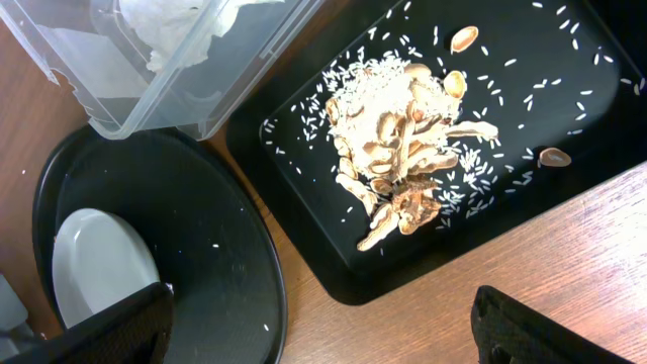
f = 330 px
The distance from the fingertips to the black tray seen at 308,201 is 20.6cm.
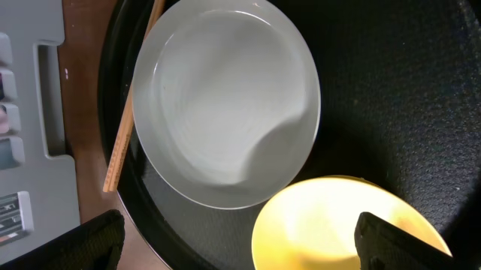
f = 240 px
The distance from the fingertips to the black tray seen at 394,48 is 15.7cm.
